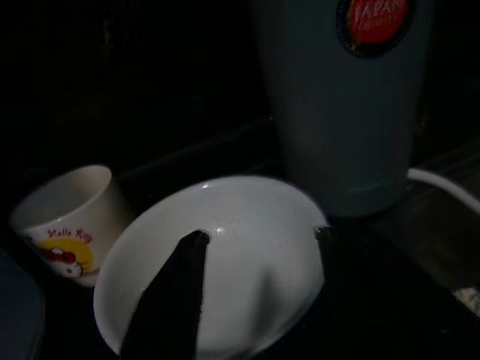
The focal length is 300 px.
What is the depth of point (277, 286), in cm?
20.6
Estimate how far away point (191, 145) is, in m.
0.323
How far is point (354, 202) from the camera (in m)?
0.245
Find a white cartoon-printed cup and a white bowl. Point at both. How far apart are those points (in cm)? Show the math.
White cartoon-printed cup: at (72, 219), depth ≈ 21.8 cm
White bowl: at (264, 273), depth ≈ 21.8 cm
Gap in the image plane ≈ 14.4 cm
Depth gap = 21.8 − 21.8 = 0.0 cm
Distance = √(gap in the image plane² + depth gap²) = √(14.4² + 0.0²) = 14.4 cm
